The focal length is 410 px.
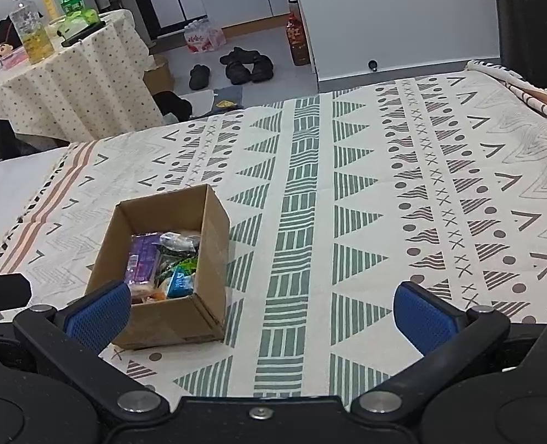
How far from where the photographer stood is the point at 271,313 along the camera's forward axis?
49.3cm

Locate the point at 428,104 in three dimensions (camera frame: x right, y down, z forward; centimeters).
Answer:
(30.2, -22.2, 73.0)

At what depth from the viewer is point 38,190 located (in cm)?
90.1

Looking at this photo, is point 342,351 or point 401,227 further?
point 401,227

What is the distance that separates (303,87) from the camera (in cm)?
193.3

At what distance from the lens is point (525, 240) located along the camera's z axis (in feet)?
1.483

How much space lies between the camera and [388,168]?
0.636 m

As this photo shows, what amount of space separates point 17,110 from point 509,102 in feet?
4.068

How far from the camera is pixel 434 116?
0.699 m

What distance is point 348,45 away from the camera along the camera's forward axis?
1687 mm

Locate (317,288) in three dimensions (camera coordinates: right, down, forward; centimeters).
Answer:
(5.5, 8.2, 50.2)

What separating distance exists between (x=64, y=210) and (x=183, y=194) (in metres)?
0.409

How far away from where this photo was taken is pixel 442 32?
1.563 metres

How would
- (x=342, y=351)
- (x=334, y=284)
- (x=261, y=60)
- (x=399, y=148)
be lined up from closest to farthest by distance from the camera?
(x=342, y=351)
(x=334, y=284)
(x=399, y=148)
(x=261, y=60)

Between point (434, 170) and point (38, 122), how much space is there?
1.077 metres

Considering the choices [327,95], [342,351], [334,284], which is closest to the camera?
[342,351]

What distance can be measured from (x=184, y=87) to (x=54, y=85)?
1.364 meters

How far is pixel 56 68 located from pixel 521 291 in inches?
46.15

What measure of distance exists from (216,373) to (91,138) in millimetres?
919

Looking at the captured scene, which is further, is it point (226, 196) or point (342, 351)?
point (226, 196)

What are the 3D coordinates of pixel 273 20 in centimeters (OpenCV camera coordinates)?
(0.9, -143.9, 268.9)

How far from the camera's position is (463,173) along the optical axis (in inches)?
22.71

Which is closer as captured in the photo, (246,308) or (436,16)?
(246,308)
